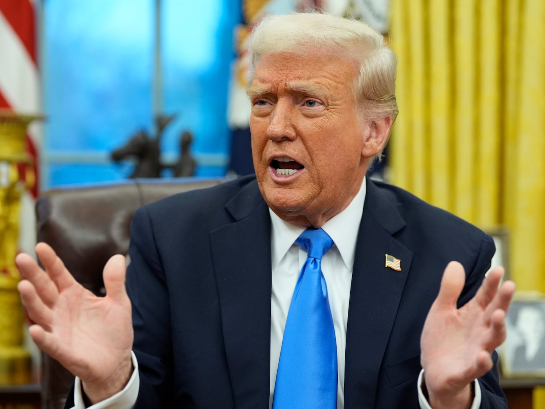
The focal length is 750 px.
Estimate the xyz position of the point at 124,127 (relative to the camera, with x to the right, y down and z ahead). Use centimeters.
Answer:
(-75, -39, 374)

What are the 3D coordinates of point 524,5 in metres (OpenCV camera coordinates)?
(1.12, -0.89, 3.35)

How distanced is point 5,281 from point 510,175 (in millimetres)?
2206

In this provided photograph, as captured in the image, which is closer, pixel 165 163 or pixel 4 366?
pixel 4 366

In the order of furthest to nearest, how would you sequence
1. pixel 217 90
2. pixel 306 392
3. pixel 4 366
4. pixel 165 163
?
pixel 217 90 → pixel 165 163 → pixel 4 366 → pixel 306 392

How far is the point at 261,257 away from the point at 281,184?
18 cm

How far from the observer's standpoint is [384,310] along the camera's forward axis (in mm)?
1644

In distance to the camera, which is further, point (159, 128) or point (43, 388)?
point (159, 128)

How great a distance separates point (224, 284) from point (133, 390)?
0.36m

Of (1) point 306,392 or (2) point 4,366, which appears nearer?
(1) point 306,392

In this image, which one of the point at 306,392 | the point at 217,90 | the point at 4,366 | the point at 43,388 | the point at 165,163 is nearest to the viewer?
the point at 306,392

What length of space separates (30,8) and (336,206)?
2.25 m

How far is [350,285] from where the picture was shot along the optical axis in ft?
5.58

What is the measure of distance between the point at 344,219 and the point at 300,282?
21cm

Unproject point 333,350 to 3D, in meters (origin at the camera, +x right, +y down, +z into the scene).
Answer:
(0.13, 0.31, 1.59)

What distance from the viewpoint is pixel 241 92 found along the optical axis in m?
3.45

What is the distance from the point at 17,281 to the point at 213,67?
5.16 feet

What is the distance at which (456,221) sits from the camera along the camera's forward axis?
1.83 m

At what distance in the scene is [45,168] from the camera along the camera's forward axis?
361cm

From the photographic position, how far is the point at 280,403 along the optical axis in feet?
5.11

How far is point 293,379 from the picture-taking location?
5.13 feet

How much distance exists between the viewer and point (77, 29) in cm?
366

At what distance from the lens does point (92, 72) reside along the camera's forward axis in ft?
12.1
